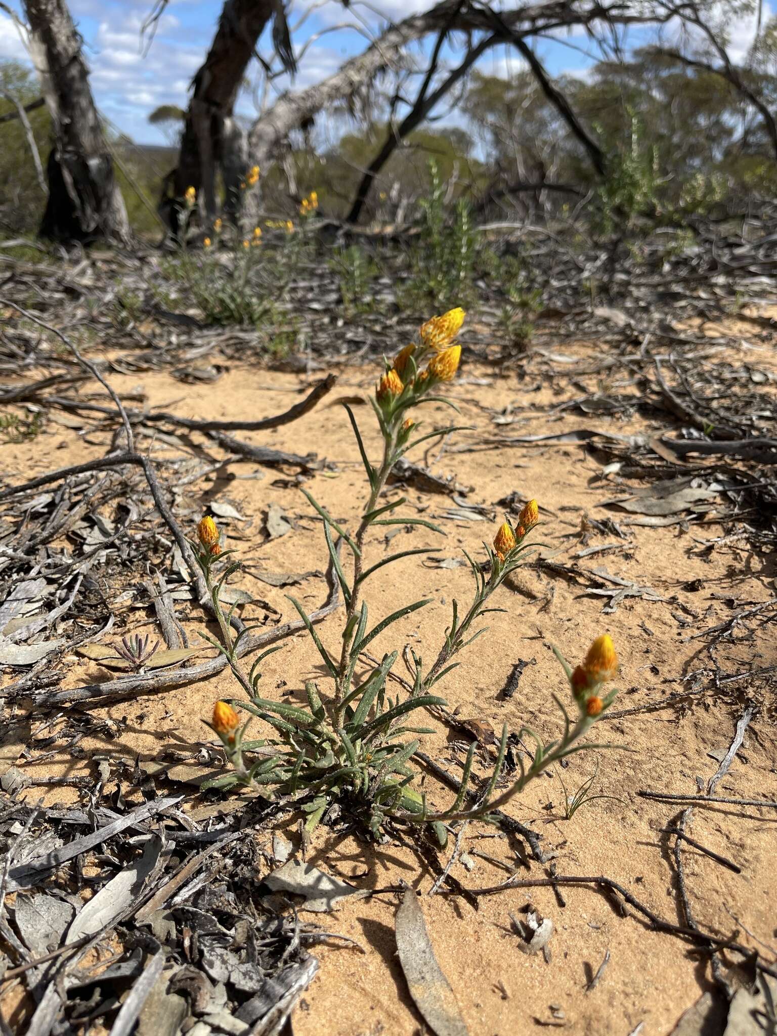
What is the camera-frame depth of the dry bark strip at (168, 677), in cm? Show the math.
Opposite edges: (36, 706), (338, 592)
True size across the view ≈ 20.9 cm
Size in the image = sqrt((338 - 36)^2 + (706 - 592)^2) = 323 px
Focal length ≈ 770 px
Distance = focal length * true size / size in the image = 770 * 20.9 / 323 = 49.8 cm
